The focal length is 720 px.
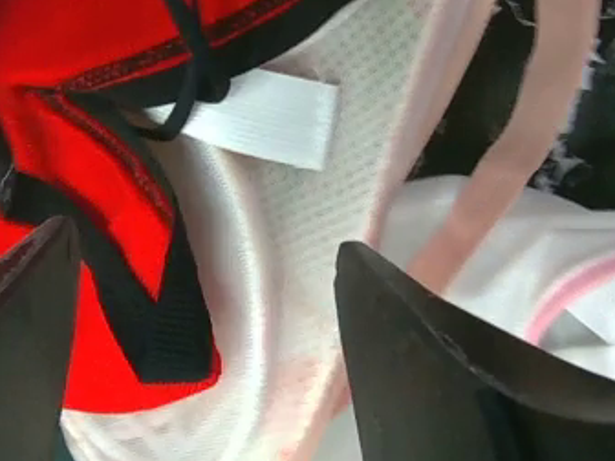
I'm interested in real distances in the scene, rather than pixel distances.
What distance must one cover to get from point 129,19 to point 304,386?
0.11 meters

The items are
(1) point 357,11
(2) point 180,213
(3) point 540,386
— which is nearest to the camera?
(3) point 540,386

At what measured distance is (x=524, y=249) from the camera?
22.8 centimetres

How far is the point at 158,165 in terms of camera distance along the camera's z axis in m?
0.20

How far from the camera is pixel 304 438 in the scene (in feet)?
0.67

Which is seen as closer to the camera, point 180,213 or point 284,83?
point 284,83

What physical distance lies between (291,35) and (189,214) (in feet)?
0.19

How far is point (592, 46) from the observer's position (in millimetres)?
250

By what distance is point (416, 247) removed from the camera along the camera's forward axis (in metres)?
0.26

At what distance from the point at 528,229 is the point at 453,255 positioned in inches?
0.96

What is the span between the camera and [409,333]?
0.323 ft

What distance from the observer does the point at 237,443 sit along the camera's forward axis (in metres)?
0.21

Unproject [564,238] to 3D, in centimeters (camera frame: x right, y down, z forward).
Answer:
(7.3, 0.2, 21.9)

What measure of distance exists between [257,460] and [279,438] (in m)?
0.01

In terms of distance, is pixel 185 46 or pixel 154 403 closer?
pixel 185 46

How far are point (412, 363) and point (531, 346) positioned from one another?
0.049 ft

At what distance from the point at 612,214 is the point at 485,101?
0.224 feet

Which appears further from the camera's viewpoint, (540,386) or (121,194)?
(121,194)

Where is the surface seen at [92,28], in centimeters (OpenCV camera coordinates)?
(-5.7, -5.4, 18.1)

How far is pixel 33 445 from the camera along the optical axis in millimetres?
109

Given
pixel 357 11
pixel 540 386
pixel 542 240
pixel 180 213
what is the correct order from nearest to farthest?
pixel 540 386 < pixel 357 11 < pixel 180 213 < pixel 542 240

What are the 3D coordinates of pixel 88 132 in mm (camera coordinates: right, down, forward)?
(-66, -29, 210)

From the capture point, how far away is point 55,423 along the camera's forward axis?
0.411 feet
